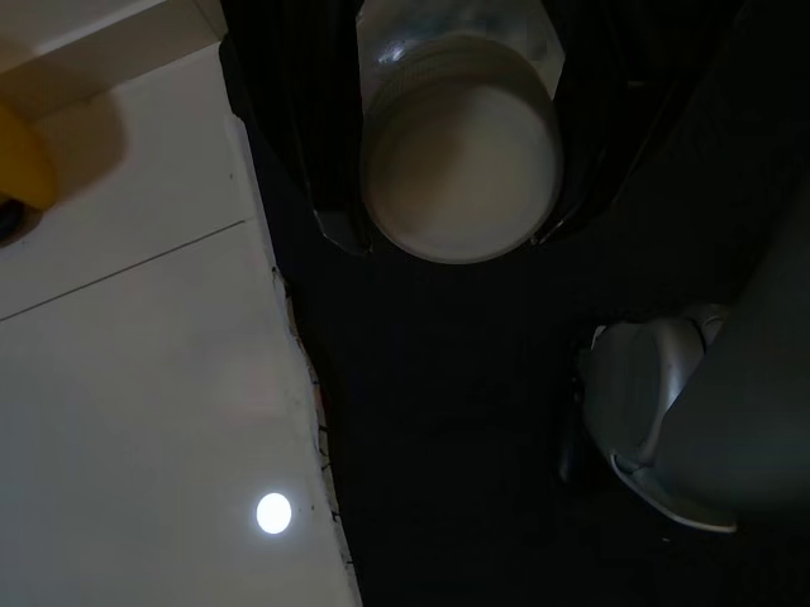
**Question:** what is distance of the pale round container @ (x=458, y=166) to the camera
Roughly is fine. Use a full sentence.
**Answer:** Relative to the camera, the pale round container @ (x=458, y=166) sits at a depth of 8 centimeters.

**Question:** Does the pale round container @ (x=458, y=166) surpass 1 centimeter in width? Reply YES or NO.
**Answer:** YES

